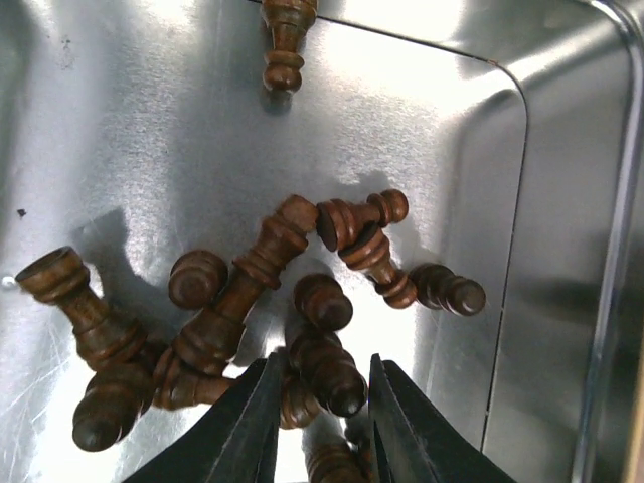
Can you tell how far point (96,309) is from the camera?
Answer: Roughly 10.0 centimetres.
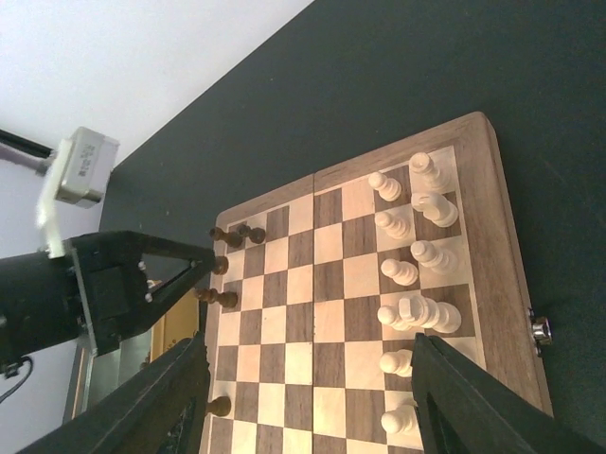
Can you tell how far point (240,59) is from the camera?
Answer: Roughly 59.3 centimetres.
